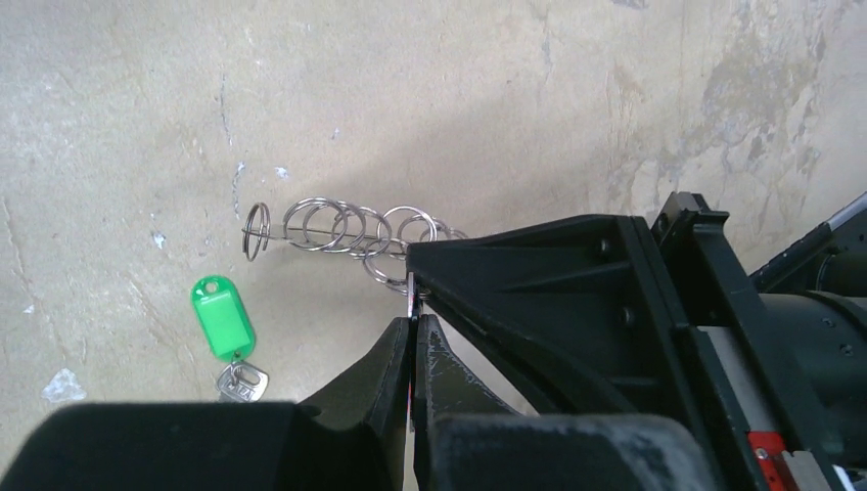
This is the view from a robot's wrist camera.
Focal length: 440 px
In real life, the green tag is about 5 centimetres long.
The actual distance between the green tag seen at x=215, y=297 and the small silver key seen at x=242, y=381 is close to 5 centimetres.
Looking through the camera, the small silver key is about 24 centimetres away.
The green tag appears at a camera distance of 23 centimetres.
